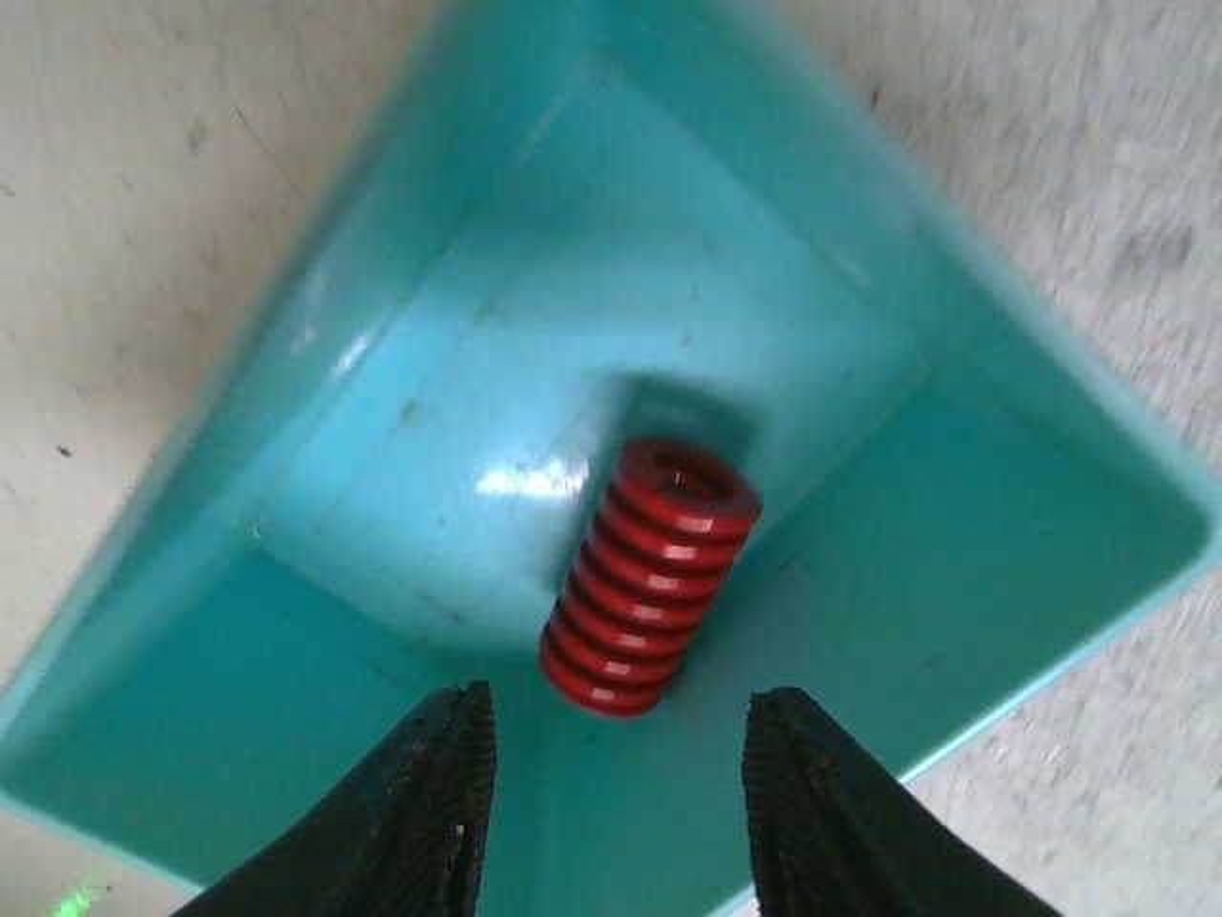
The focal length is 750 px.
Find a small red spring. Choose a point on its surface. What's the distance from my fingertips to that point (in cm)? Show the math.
Where the fingertips would meet: at (628, 729), depth ≈ 9.5 cm
Small red spring: at (676, 516), depth ≈ 13.4 cm
Forward = object depth - fingertip depth = 13.4 - 9.5 = 3.9 cm
Right of the fingertips ≈ 0.9 cm
Down from the fingertips ≈ -2.5 cm
Distance = √(forward² + right² + down²) = √(3.9² + 0.9² + (-2.5)²) = 4.7 cm
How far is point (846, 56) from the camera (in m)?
0.130
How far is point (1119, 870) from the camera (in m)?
0.221
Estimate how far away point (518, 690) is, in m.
0.184
